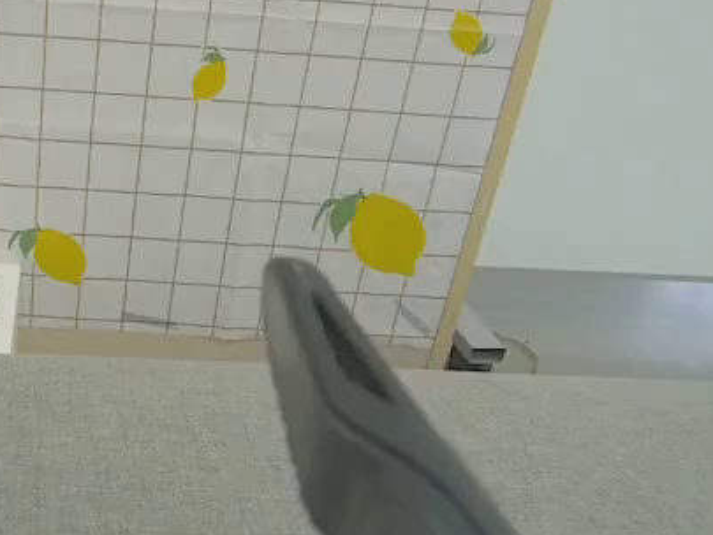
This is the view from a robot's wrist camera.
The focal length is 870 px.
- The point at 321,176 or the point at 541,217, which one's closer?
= point at 321,176
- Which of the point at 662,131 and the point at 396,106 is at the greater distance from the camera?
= point at 662,131
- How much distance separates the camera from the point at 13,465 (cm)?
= 30.1
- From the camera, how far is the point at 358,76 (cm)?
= 86.9
